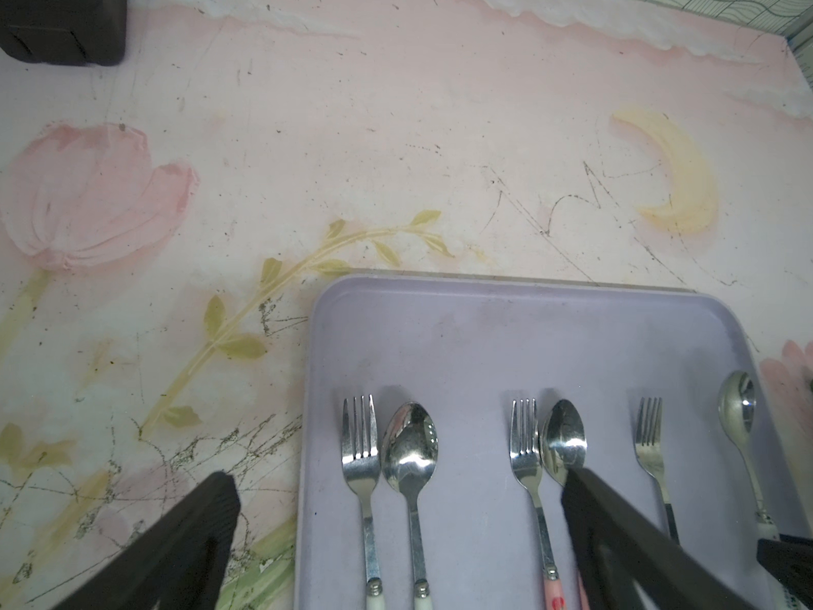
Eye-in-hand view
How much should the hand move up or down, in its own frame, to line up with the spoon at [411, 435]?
3 inches down.
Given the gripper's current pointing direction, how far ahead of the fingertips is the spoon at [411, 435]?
4 inches.
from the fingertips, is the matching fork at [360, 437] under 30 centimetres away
Yes.
